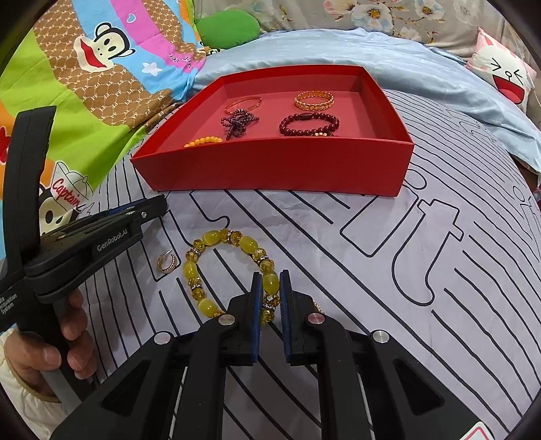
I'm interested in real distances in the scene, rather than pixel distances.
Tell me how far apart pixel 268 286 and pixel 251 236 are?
0.132 ft

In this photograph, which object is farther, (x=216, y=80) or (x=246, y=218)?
(x=216, y=80)

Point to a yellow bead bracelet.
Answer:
(216, 267)

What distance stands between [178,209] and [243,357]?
0.15 m

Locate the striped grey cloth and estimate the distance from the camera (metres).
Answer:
[406, 270], 0.112 metres

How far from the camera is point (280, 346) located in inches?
4.14

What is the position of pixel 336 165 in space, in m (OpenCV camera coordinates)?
(0.043, -0.041, 0.131)

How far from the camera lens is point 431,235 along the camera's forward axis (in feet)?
0.39

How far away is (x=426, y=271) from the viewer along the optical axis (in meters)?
0.11

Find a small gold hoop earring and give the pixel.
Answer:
(167, 262)

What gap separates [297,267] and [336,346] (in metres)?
0.07

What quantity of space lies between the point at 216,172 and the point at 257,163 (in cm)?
3.7

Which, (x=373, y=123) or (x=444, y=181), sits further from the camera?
(x=373, y=123)

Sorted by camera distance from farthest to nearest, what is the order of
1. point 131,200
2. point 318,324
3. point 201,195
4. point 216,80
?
point 216,80
point 131,200
point 201,195
point 318,324

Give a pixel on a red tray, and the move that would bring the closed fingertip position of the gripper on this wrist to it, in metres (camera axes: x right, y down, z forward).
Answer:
(270, 169), offset (-0.002, -0.079, 0.018)

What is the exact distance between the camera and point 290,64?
34.8 centimetres

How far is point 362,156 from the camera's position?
118 millimetres

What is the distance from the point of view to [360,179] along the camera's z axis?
13.6cm

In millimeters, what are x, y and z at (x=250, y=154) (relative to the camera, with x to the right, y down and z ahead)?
(-15, -51, 138)

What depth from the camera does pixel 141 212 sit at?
0.14 meters

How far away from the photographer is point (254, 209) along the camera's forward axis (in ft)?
0.53
